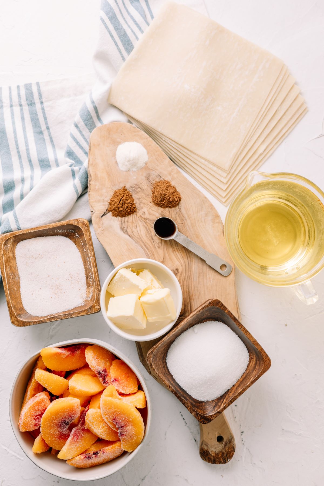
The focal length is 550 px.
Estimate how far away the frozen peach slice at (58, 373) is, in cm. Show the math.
Endpoints: (48, 370), (64, 375)
True size ≈ 1.9 cm
Apparent size = sqrt((64 - 48)^2 + (375 - 370)^2) = 17 px
Depth = focal length * true size / apparent size = 550 * 1.9 / 17 = 61.5 cm
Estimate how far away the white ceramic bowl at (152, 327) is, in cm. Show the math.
Endpoints: (141, 258), (141, 341)
True size ≈ 9.4 cm
Apparent size = 341 - 258 = 83 px
Depth = focal length * true size / apparent size = 550 * 9.4 / 83 = 62.3 cm
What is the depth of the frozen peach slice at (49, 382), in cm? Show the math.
Endpoints: (34, 375), (67, 387)
True size ≈ 3.9 cm
Apparent size = sqrt((67 - 34)^2 + (387 - 375)^2) = 35 px
Depth = focal length * true size / apparent size = 550 * 3.9 / 35 = 61.3 cm
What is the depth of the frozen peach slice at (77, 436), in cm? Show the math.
Endpoints: (88, 406), (57, 456)
True size ≈ 6.3 cm
Apparent size = sqrt((88 - 57)^2 + (456 - 406)^2) = 59 px
Depth = focal length * true size / apparent size = 550 * 6.3 / 59 = 58.7 cm
